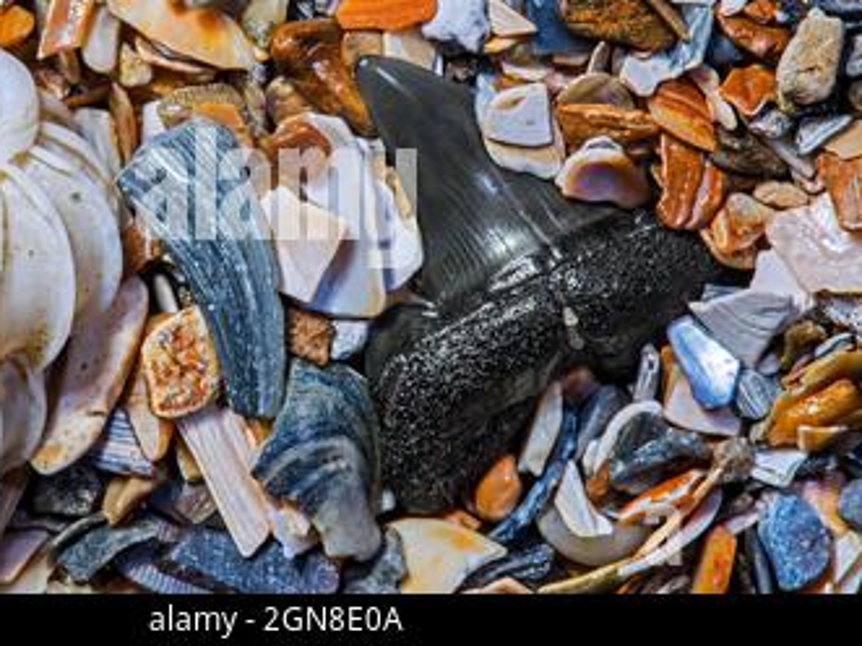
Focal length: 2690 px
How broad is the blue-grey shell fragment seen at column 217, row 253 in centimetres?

0.5 cm or so.

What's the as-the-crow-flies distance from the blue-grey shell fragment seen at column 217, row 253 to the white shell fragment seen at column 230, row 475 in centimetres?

Close to 1.2 cm.

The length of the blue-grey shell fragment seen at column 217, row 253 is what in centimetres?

I'd say 1.6 cm.

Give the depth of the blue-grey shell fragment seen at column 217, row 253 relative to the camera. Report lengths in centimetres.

I'd estimate 14.5 cm.

